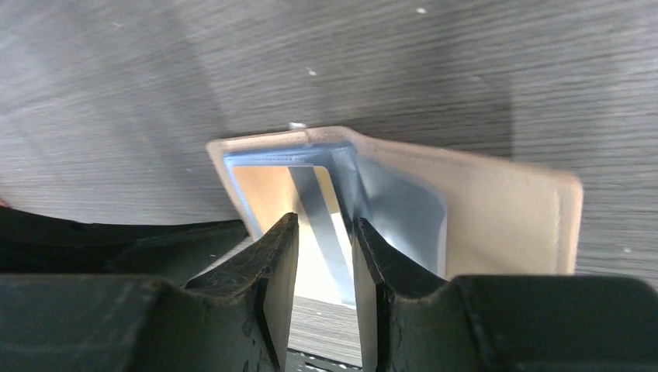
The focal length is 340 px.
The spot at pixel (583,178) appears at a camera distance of 11.2 cm.
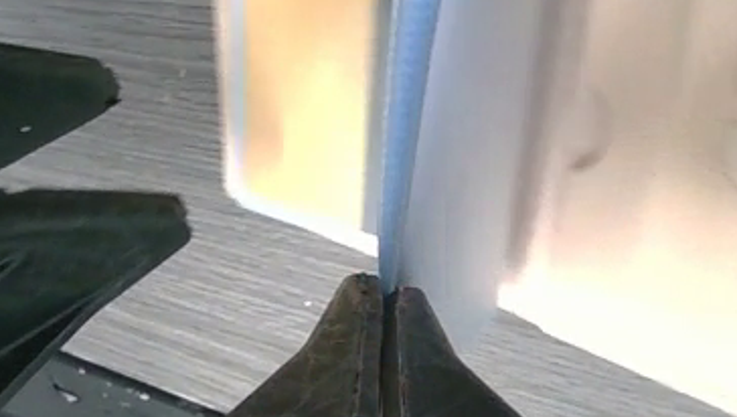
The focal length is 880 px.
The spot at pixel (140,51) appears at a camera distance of 25.5 cm.
